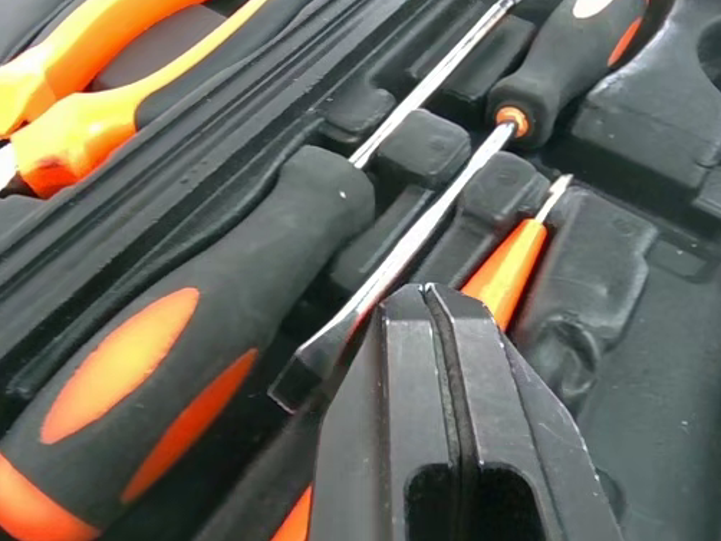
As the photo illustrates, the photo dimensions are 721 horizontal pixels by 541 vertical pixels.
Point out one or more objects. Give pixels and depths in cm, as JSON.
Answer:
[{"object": "small all-orange screwdriver", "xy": [504, 270], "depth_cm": 11.3}]

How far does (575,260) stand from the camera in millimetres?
115

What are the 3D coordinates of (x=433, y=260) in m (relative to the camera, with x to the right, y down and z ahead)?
(0.015, -0.002, 0.117)

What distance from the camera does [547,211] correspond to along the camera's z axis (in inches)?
4.88

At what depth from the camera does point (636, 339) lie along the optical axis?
126 mm

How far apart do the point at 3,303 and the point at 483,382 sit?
0.084 meters

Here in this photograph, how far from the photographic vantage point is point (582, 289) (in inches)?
4.38

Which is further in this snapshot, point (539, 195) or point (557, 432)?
point (539, 195)

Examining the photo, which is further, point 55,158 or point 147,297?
point 55,158

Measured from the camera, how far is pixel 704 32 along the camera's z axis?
16.0 centimetres

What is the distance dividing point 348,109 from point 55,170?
6.7cm

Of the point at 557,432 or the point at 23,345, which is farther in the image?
the point at 23,345

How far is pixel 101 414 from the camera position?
89 millimetres

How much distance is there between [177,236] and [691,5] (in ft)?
0.538

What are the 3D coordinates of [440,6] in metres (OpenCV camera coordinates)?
(0.023, -0.076, 0.162)

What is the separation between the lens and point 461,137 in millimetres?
133

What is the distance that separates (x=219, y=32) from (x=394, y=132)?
0.173 feet

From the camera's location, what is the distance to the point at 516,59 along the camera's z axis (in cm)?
16.4
